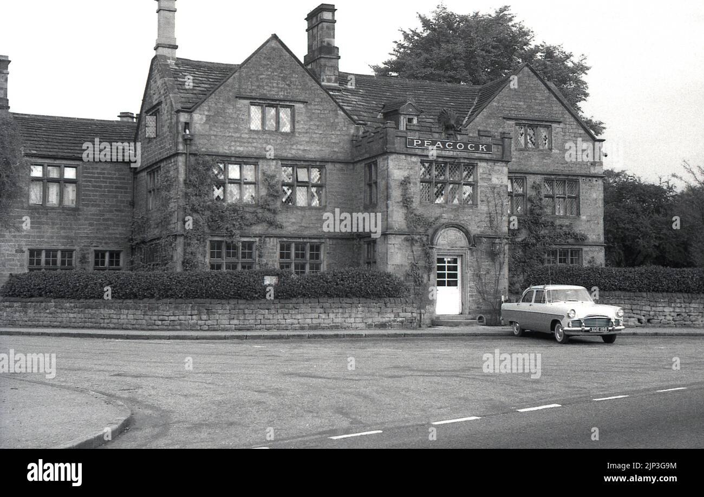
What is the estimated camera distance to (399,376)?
15.7m

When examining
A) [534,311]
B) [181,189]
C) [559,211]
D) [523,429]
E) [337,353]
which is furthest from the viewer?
[559,211]

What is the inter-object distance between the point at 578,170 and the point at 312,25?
42.9 ft

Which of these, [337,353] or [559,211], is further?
[559,211]

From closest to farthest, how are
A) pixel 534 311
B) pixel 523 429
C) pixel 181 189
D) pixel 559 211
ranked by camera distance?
pixel 523 429, pixel 534 311, pixel 181 189, pixel 559 211

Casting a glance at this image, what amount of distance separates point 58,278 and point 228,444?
841 inches

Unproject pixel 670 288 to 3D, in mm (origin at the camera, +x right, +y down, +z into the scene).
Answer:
(12017, 1503, 32188)

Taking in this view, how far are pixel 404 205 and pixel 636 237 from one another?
18.4 m

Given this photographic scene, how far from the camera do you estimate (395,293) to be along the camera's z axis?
29031mm

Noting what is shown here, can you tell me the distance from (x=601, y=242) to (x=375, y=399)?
26.0m

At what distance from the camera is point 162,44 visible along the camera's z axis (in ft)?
110

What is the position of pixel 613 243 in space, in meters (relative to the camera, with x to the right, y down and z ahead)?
(13.71, -0.27, 44.62)

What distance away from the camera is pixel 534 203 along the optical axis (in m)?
35.8

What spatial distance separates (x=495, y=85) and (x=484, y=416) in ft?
93.1

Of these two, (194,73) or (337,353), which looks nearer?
(337,353)

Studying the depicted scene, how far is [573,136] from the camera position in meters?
37.1

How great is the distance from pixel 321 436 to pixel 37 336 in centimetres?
1791

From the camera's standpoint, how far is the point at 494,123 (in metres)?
35.8

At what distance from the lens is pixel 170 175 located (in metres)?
31.6

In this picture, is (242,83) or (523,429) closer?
(523,429)

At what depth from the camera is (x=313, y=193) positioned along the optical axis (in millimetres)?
33094

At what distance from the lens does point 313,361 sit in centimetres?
1825

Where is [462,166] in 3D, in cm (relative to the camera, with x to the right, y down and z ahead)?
(417, -309, 3206)
